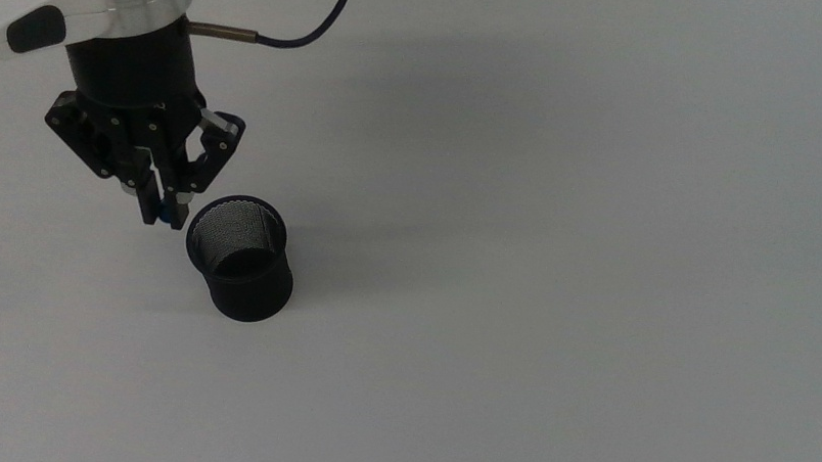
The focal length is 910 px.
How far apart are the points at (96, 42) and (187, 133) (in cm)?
8.8
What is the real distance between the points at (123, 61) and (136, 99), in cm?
2.8
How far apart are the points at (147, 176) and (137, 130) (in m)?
0.057
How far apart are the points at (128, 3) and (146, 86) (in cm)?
6.1
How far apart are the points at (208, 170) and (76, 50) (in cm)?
11.8
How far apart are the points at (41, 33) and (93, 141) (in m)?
0.141
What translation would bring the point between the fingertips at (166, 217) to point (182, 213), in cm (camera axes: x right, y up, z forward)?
1.7, 0.2, -1.6
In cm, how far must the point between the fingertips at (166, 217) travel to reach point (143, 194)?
3.3
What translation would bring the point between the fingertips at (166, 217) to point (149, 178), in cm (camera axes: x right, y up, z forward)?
-0.5, 2.6, -2.5
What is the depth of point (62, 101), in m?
0.619
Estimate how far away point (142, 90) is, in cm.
55.7
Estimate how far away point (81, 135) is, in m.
0.624
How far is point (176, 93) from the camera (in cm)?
57.5
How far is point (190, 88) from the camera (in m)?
0.586
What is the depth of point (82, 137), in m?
0.623
